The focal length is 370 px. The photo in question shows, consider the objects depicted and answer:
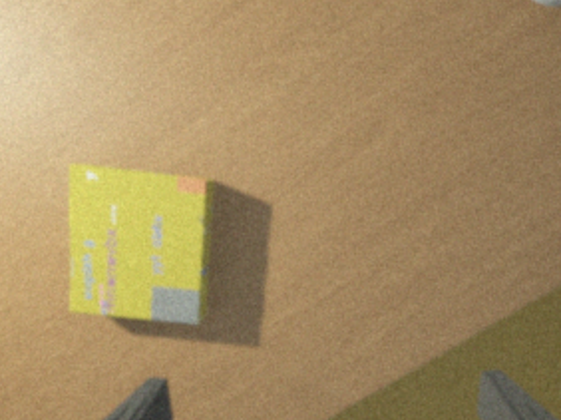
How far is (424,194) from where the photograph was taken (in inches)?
15.00

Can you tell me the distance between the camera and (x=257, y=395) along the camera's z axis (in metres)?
0.417

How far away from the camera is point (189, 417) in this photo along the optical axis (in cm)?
42.7

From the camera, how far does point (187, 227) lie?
0.380m

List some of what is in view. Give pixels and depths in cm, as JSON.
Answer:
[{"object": "box", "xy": [140, 243], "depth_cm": 38.6}]

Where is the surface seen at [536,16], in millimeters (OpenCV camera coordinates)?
(252, -184, 358)

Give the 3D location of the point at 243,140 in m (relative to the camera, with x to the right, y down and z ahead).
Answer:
(-0.032, -0.065, 0.397)

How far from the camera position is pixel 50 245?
0.427 meters

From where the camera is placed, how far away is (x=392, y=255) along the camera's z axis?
38.9cm

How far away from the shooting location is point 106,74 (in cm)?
40.6

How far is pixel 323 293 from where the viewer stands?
1.313 ft
